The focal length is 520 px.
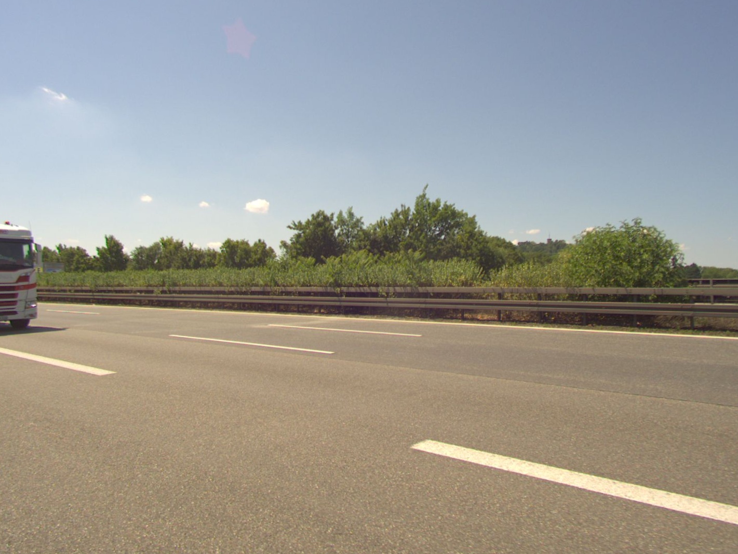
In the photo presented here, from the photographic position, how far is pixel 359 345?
462 inches

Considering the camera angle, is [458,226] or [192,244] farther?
[192,244]

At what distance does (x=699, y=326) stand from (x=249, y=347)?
11677 millimetres

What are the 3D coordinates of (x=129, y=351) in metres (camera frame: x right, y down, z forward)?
(-5.28, 1.58, 11.18)

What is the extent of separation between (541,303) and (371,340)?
242 inches

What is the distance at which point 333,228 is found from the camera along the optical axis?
5249 cm

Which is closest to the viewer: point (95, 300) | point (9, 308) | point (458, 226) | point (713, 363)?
point (713, 363)

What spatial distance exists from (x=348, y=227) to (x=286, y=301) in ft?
92.7

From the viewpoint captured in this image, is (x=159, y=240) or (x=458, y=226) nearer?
(x=458, y=226)

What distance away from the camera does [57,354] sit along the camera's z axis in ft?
35.4

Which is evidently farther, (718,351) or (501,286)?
(501,286)

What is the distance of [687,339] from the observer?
39.4 feet

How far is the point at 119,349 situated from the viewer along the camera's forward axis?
451 inches

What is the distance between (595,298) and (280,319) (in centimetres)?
1107

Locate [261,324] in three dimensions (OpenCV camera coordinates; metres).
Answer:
(-3.73, 1.60, 17.83)

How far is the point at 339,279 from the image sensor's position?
2134 centimetres

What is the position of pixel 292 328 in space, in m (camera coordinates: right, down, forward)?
(-2.40, 1.56, 16.12)

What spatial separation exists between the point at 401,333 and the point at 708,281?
950cm

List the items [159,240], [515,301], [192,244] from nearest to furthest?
[515,301]
[192,244]
[159,240]

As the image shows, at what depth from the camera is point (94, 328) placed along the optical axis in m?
17.0

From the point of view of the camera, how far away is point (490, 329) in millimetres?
15352

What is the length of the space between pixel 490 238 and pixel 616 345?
31201mm

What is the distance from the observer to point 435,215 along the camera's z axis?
147ft
